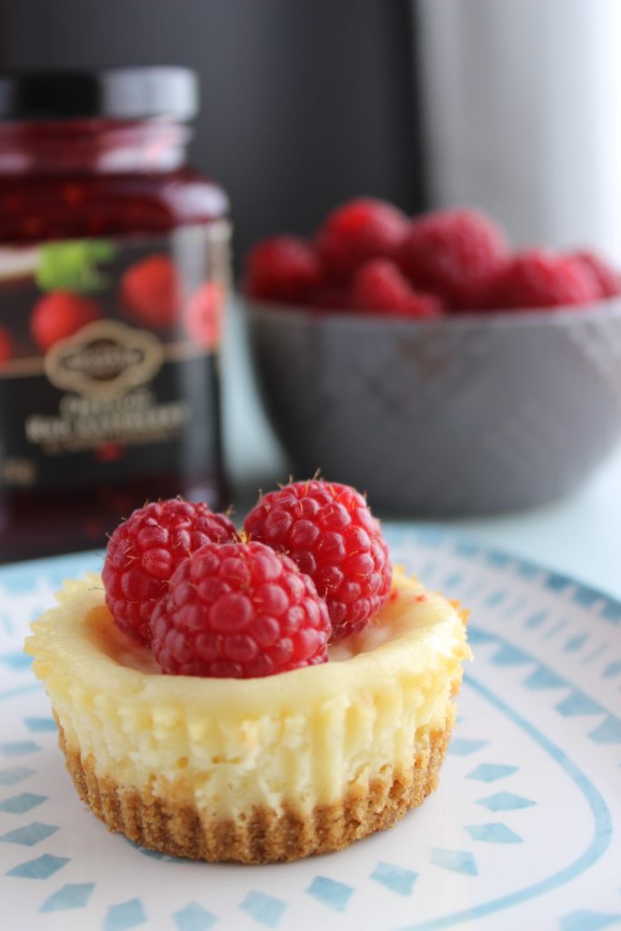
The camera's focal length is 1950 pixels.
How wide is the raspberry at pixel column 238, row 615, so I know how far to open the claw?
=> 0.024 meters
